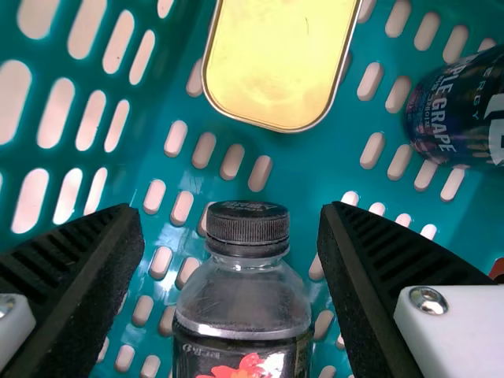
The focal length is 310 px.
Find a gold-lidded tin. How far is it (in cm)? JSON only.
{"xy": [276, 53], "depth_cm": 12.4}
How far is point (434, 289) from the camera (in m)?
0.067
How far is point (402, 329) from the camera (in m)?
0.064
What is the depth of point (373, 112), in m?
0.177
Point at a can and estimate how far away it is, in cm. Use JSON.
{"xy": [453, 117], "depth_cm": 13.0}
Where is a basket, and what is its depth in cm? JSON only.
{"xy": [109, 124], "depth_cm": 13.7}
